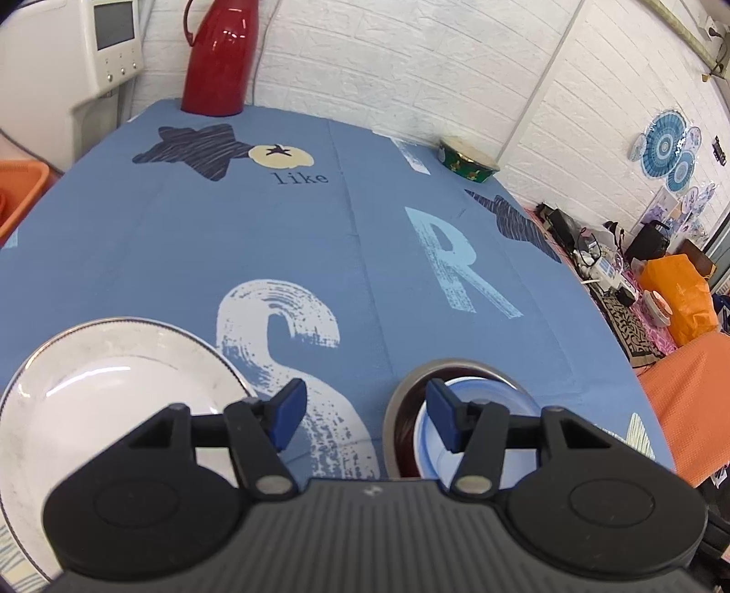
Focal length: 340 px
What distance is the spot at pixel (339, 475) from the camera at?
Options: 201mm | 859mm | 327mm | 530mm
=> 201mm
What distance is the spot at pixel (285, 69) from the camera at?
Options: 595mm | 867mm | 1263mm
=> 595mm
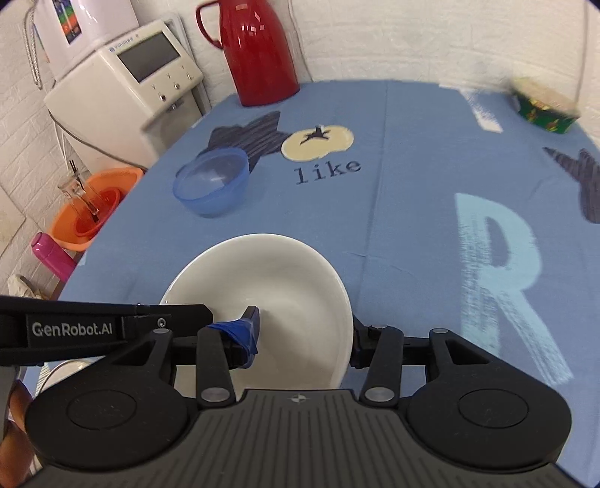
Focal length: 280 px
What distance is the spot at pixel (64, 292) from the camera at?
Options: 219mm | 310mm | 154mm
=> 310mm
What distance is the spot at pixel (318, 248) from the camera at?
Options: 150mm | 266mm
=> 266mm
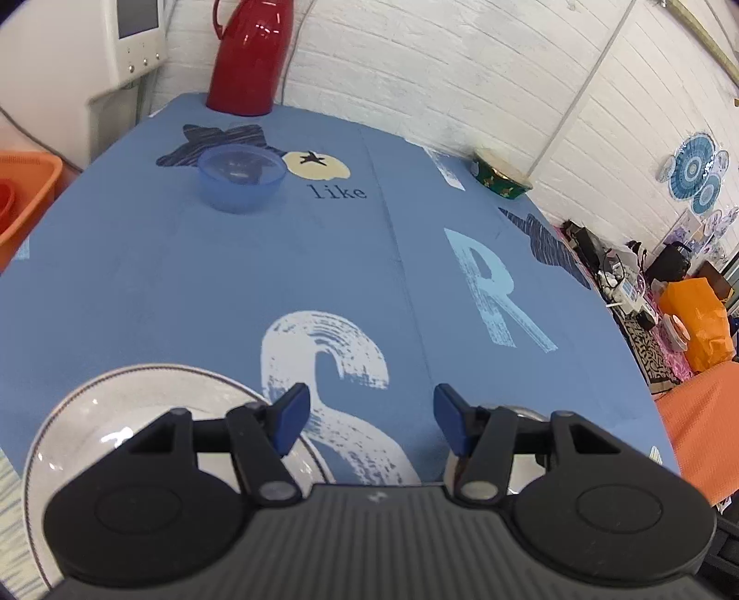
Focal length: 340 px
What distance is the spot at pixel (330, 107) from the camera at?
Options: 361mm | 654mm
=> 654mm
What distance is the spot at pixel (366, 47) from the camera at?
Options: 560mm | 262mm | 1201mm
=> 560mm
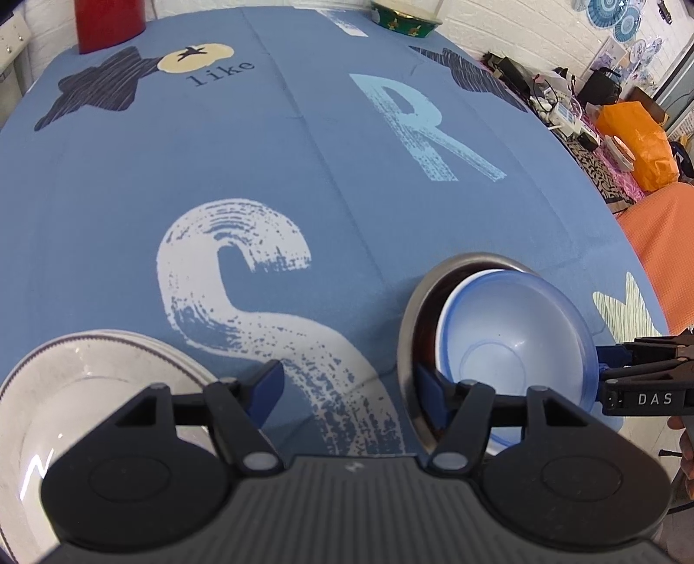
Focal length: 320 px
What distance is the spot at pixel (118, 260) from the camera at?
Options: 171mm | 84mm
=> 171mm
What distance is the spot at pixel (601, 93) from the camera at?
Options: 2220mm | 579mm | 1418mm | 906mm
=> 906mm
